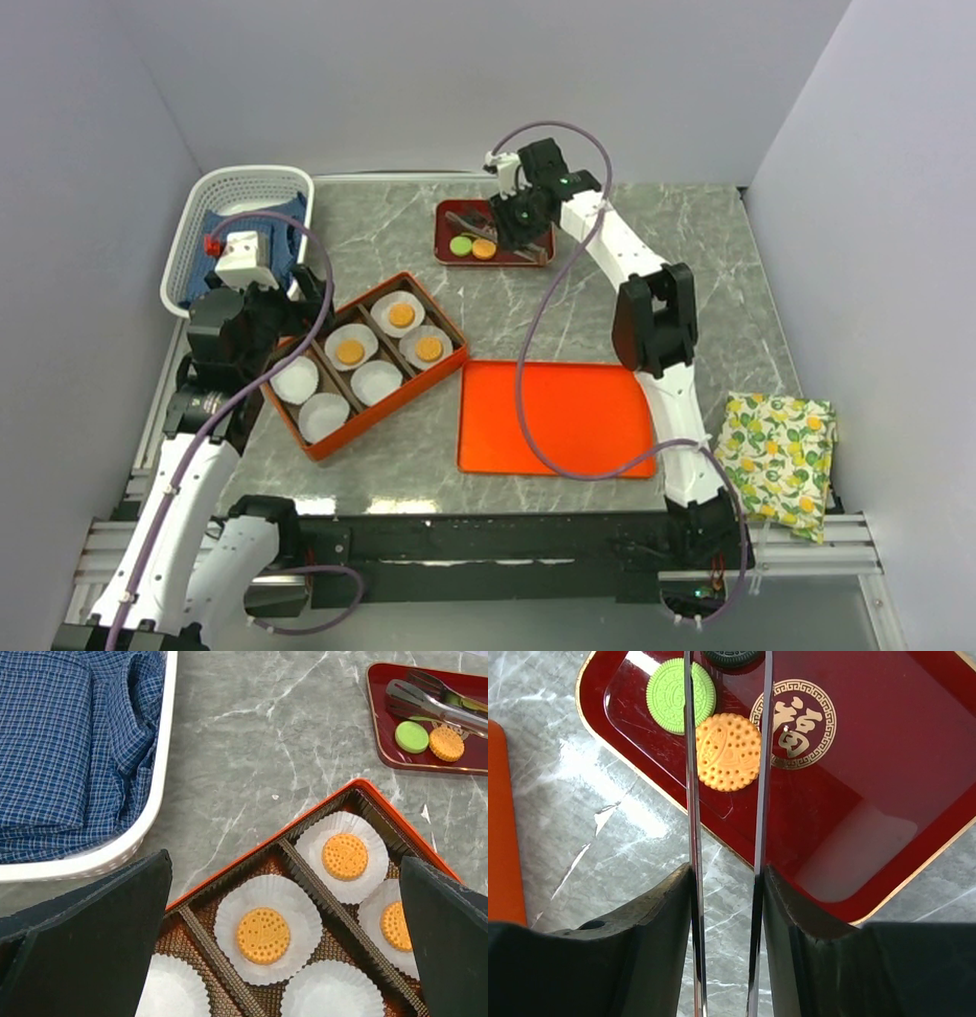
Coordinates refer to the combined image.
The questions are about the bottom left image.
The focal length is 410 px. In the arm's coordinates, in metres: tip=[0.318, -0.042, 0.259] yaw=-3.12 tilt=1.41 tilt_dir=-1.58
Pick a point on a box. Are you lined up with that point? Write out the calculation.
Box: pixel (268, 846)
Where the gripper would land if it went straight down: (236, 968)
Offset right in the image ~ 0.017 m
Offset up in the image ~ 0.103 m
Image right, in the arm's axes = (cos(yaw), sin(yaw)) = (cos(-3.12), sin(-3.12)) = (-1.000, -0.022)
Image up, in the arm's axes = (-sin(yaw), cos(yaw)) = (0.022, -1.000)
Move = offset right * image right + offset up * image up = 0.017 * (-1.000, -0.022) + 0.103 * (0.022, -1.000) = (-0.015, -0.103) m
Target = tip + move = (0.318, -0.042) + (-0.015, -0.103) = (0.303, -0.145) m
Distance to move = sqrt((-0.015)**2 + (-0.103)**2) = 0.104 m
Lined up (within 0.02 m)? 0.104 >= 0.02, so no
